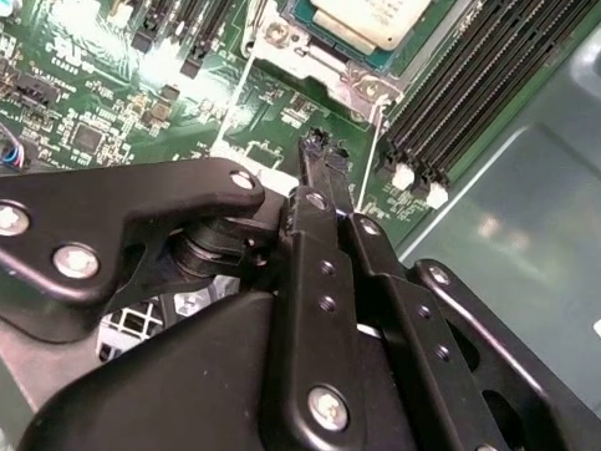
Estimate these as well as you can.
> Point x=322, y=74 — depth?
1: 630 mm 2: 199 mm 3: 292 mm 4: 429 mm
2
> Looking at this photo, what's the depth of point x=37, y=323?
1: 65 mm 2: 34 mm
1
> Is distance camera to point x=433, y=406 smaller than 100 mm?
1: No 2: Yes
2
